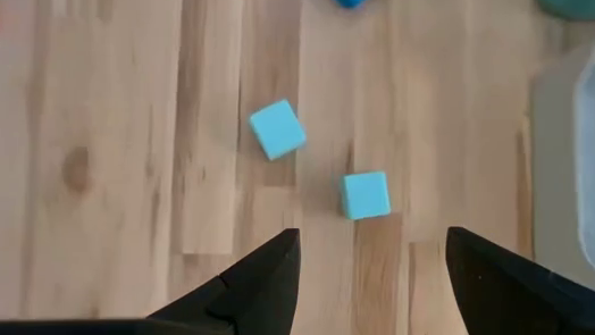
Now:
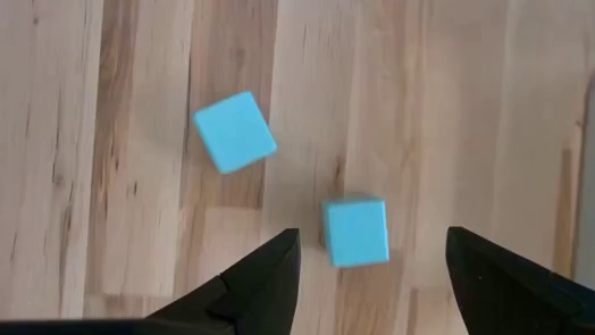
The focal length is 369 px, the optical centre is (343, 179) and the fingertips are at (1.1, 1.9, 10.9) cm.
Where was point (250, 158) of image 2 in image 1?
[289, 146]
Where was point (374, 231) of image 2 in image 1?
[379, 193]
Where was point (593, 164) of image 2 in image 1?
[539, 143]
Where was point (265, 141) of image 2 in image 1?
[297, 133]
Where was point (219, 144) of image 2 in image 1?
[268, 136]
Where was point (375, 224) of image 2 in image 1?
[379, 190]
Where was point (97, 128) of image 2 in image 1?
[176, 133]
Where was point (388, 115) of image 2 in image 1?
[384, 114]
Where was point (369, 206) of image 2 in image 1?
[374, 176]
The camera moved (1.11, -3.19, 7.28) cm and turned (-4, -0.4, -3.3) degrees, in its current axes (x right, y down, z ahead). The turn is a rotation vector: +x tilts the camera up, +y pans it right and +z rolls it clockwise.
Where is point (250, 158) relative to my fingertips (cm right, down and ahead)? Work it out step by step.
In image 1: (289, 146)
Lens distortion: small
Corrected for the turn = (289, 146) rotated by (4, 0.4, 3.3) degrees = (294, 117)
Disparity in x = 294 - 250 = 44 px
Pixels from centre = 294 - 343 = -49 px
Depth = (focal length * move right - pixels from centre * move ahead) / disparity = (369 * 1.11 - (-49) * 7.28) / 44 = (409.59 - (-356.72)) / 44 = 766.31 / 44 = 17.4 cm
Right of the camera = (x - centre x) * depth / focal length = (250 - 343) * 17.4 / 369 = -4.4 cm
Down from the camera = (y - centre y) * depth / focal length = (158 - 179) * 17.4 / 369 = -1.0 cm
From the fingertips = (right, down, depth) - fingertips = (-4.4, -1.0, 17.4) - (1.1, 1.9, 10.9) = (-5.5, -2.9, 6.5) cm
If I closed now, would that point be between the fingertips? no
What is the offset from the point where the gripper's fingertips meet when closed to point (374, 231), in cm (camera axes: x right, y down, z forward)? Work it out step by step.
In image 1: (379, 193)
Lens distortion: small
Corrected for the turn = (379, 193) rotated by (4, 0.4, 3.3) degrees = (381, 169)
Disparity in y = 169 - 231 = -62 px
Pixels from centre = 169 - 179 = -10 px
Depth = (focal length * move down - pixels from centre * move ahead) / disparity = (369 * (-3.19) - (-10) * 7.28) / (-62) = (-1177.11 - (-72.8)) / (-62) = -1104.31 / (-62) = 17.8 cm
Right of the camera = (x - centre x) * depth / focal length = (374 - 343) * 17.8 / 369 = 1.5 cm
Down from the camera = (y - centre y) * depth / focal length = (231 - 179) * 17.8 / 369 = 2.5 cm
From the fingertips = (right, down, depth) - fingertips = (1.5, 2.5, 17.8) - (1.1, 1.9, 10.9) = (0.4, 0.6, 6.9) cm
If I closed now, would that point be between the fingertips? no
